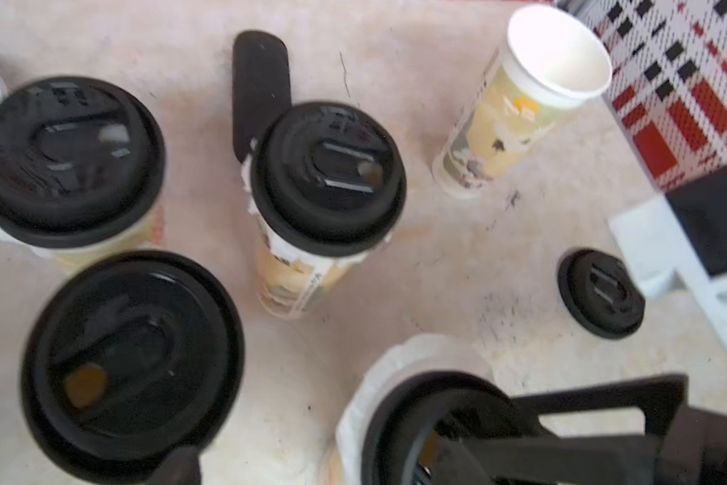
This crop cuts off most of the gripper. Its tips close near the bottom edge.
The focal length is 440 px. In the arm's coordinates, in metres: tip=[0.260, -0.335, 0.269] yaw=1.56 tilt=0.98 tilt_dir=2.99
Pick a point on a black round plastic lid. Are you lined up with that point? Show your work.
Black round plastic lid: at (602, 298)
Going straight down, the gripper lands at: (242, 473)
Error right in the picture ≈ 0.341 m
Error up in the picture ≈ 0.143 m
Picture right, in the arm's axes = (cos(yaw), sin(yaw)) = (cos(1.56), sin(1.56)) = (0.011, 1.000)
Picture up, in the arm's axes = (-sin(yaw), cos(yaw)) = (-1.000, 0.011)
Move = error right × picture right + error up × picture up = 0.341 × (0.011, 1.000) + 0.143 × (-1.000, 0.011) = (-0.139, 0.343) m
Target = tip + move = (0.260, -0.335) + (-0.139, 0.343) = (0.121, 0.008) m
Length of the move = √((-0.139)² + 0.343²) = 0.370 m
Lined up (within 0.02 m)? 0.370 ≥ 0.02, so no
